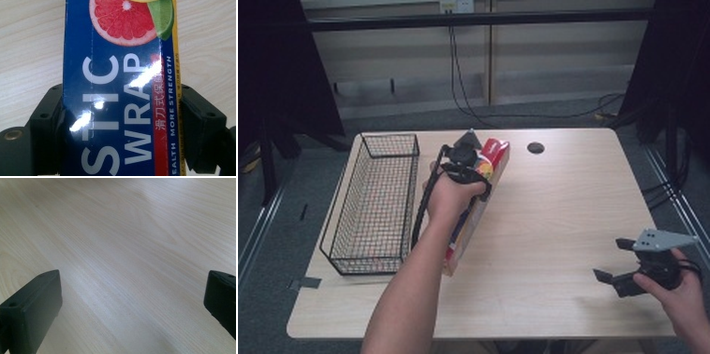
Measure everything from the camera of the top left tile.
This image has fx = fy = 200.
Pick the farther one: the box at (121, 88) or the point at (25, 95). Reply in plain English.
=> In terms of distance to the camera, between the box at (121, 88) and the point at (25, 95) the larger belongs to the point at (25, 95).
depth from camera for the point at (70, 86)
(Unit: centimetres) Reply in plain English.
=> Seen from the camera, the point at (70, 86) lies at a depth of 8.3 centimetres.
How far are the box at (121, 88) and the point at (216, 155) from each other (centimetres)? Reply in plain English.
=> The box at (121, 88) and the point at (216, 155) sit about 4.3 centimetres from each other.
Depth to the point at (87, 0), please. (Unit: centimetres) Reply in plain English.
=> The distance from the camera to the point at (87, 0) is 8.9 centimetres.
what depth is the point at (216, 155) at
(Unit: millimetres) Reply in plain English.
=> The point at (216, 155) sits 78 millimetres from the camera.
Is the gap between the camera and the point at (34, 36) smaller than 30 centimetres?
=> Yes
